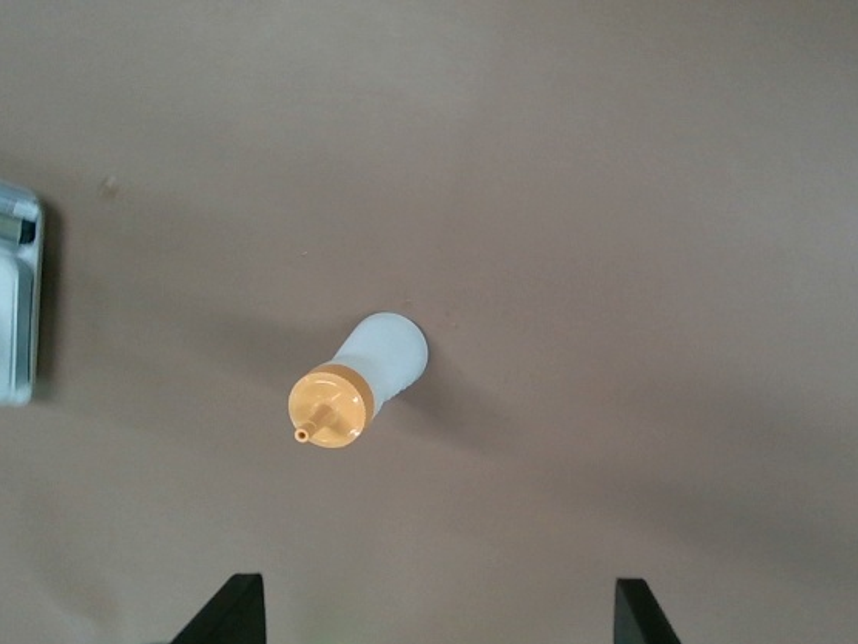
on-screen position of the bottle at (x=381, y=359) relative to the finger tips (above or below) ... above
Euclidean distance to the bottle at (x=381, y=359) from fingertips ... 28.7 centimetres
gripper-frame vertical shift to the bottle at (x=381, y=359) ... 3.8 centimetres up
